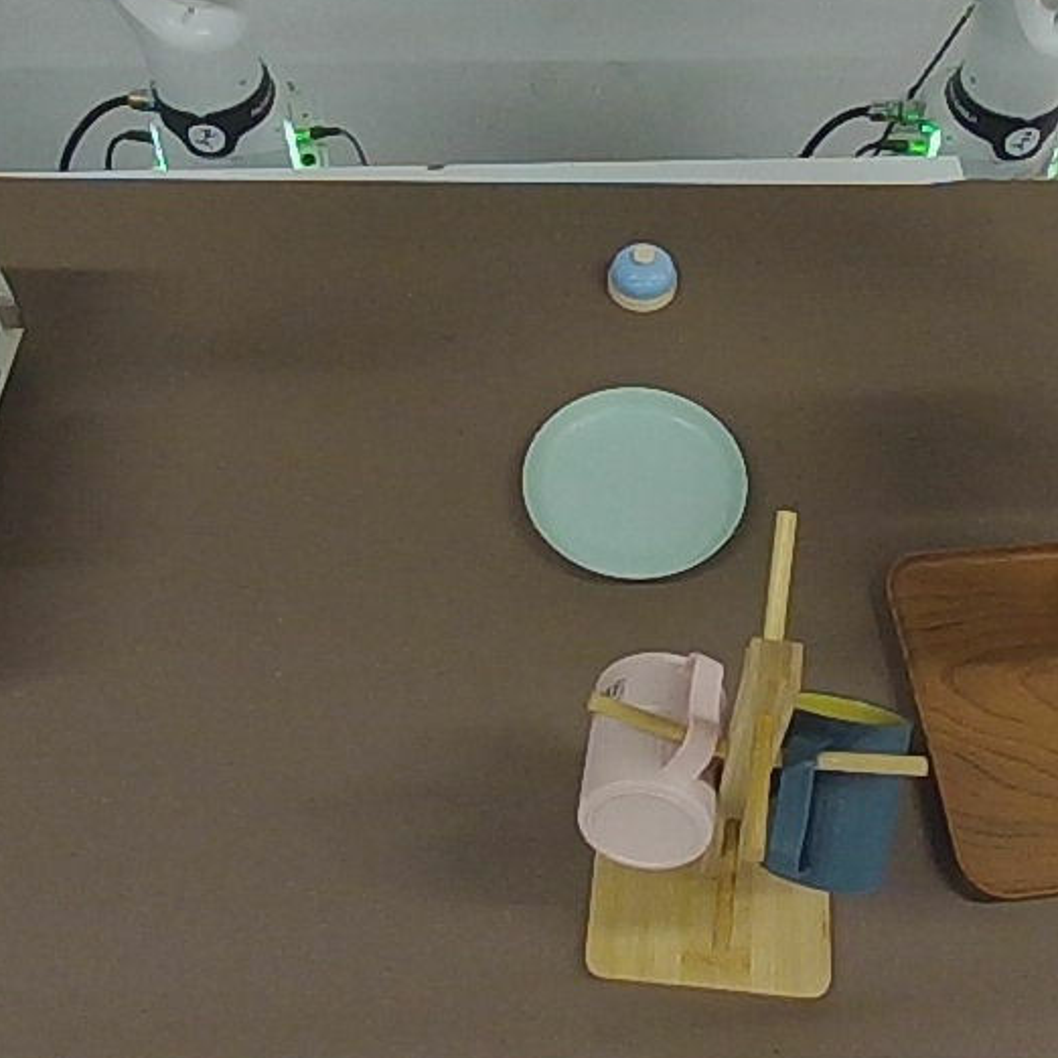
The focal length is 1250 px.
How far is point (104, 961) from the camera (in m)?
0.82
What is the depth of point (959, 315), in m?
1.15
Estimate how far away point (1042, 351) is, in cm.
112.7
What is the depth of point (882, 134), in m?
1.44
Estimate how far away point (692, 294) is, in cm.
116.3
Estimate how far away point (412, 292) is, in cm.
116.4
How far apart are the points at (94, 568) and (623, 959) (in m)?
0.51
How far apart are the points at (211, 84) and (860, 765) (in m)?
0.93
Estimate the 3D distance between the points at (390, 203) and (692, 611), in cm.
52.5
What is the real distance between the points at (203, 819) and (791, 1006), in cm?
42.0
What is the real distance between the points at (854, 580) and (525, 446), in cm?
29.2
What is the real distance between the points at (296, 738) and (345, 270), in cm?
45.9
